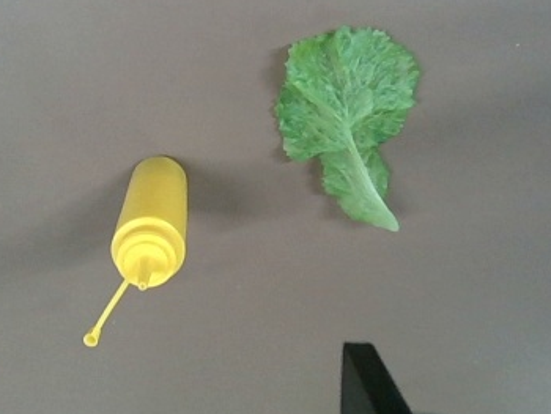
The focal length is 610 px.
To get the green lettuce leaf farther from the gripper, should someone slide it left or right in the camera image?
right
Suppose a robot drags the yellow squeeze bottle at (150, 238) a little to the left. Relative to the image, is that away from the centre or toward the centre?
away from the centre
Suppose a detector swapped the horizontal pixel positions of the yellow squeeze bottle at (150, 238) and the green lettuce leaf, with x growing rightward. Would the x-value it gives the green lettuce leaf be too large or too small?
too small
